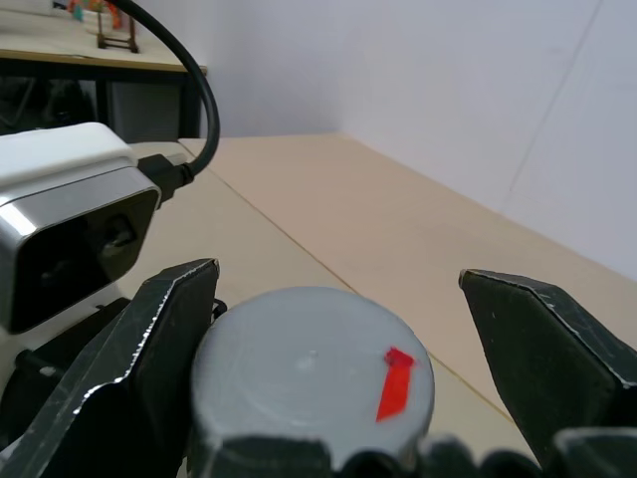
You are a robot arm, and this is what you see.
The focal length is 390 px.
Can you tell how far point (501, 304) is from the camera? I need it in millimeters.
81 mm
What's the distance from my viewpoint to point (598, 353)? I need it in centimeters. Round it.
6 cm
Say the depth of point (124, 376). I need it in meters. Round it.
0.06 m
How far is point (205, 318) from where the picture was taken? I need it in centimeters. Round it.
8 cm
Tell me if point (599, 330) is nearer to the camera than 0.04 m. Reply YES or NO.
NO
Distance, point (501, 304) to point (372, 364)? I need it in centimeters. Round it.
3 cm
